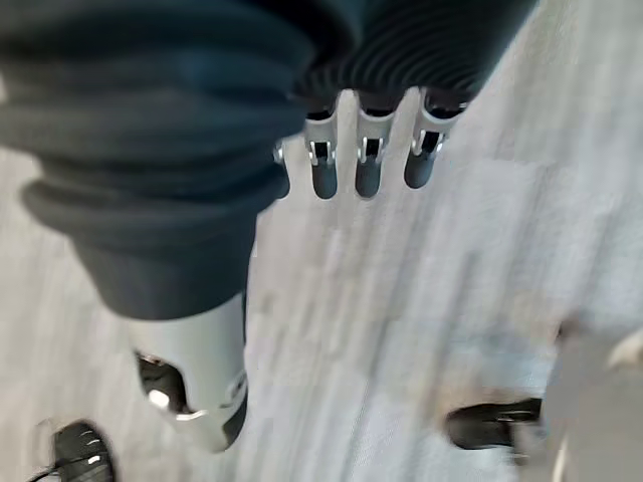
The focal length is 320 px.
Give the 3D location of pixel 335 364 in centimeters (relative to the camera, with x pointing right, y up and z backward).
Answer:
(5.7, -21.5, -63.2)

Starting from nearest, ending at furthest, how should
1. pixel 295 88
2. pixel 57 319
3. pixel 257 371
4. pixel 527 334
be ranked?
pixel 295 88 < pixel 527 334 < pixel 257 371 < pixel 57 319

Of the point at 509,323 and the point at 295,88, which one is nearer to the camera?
the point at 295,88

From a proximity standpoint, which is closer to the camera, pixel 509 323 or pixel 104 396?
pixel 509 323

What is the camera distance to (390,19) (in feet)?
0.209

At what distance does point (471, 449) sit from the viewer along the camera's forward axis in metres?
0.536

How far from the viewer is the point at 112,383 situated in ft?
2.831

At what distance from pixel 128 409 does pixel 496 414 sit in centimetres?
84.7

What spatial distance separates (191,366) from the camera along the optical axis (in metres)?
0.067

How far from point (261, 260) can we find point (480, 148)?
1.531ft

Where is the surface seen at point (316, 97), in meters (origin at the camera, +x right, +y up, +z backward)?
(0.003, 0.043, -0.086)

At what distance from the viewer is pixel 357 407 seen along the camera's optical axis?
61.5 cm

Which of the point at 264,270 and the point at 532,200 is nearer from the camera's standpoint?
the point at 532,200

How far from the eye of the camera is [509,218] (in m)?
0.527

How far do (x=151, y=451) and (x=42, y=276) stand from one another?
69.0 cm

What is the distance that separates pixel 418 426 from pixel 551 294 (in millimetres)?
315

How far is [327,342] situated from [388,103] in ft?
1.825

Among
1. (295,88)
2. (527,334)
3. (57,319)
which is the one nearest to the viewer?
(295,88)

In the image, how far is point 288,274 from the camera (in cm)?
67.0

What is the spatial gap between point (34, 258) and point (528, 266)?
139.8 cm

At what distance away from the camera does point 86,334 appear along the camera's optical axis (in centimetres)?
92.4

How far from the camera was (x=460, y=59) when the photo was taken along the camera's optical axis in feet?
0.256

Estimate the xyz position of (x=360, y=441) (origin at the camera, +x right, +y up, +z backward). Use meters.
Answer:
(0.103, -0.356, -0.611)
